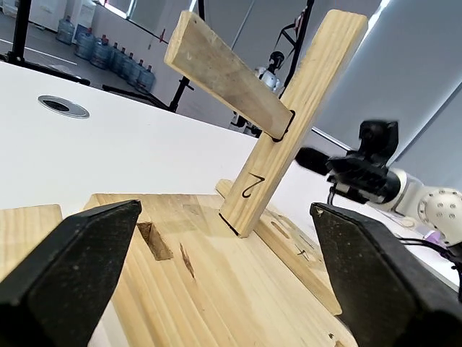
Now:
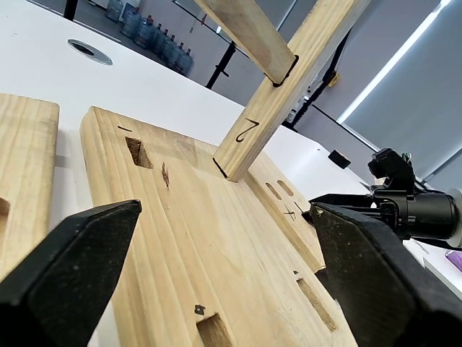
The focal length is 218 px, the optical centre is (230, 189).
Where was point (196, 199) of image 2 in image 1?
[222, 280]
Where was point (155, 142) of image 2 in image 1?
[165, 217]
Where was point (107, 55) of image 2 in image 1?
[82, 105]
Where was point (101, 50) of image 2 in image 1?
[74, 102]
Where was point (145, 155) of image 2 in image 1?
[159, 238]
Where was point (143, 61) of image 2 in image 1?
[117, 102]
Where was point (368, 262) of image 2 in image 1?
on the gripper
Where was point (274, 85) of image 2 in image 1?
[274, 140]
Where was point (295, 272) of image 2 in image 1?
[330, 335]
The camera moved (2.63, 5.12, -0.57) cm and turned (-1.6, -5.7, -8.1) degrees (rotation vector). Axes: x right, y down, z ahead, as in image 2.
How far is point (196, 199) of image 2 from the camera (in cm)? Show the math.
In image 1: (222, 280)
Lens distortion: small
Without the rotation = (222, 280) rotated by (1.6, 5.7, 8.1) degrees = (231, 272)
Shift in y = 272 − 199 = 73 px
Pixels from centre = 272 − 189 = 83 px
Depth = (focal length × move down − pixels from centre × move ahead) ÷ shift = (218 × 5.12 − 83 × (-0.57)) ÷ 73 = (1116.16 − (-47.31)) ÷ 73 = 1163.47 ÷ 73 = 15.9 cm
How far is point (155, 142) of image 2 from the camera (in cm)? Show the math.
In image 1: (165, 217)
Lens distortion: small
Without the rotation = (165, 217) rotated by (1.6, 5.7, 8.1) degrees = (185, 203)
Shift in y = 203 − 142 = 61 px
Pixels from centre = 203 − 189 = 14 px
Depth = (focal length × move down − pixels from centre × move ahead) ÷ shift = (218 × 5.12 − 14 × (-0.57)) ÷ 61 = (1116.16 − (-7.98)) ÷ 61 = 1124.14 ÷ 61 = 18.4 cm
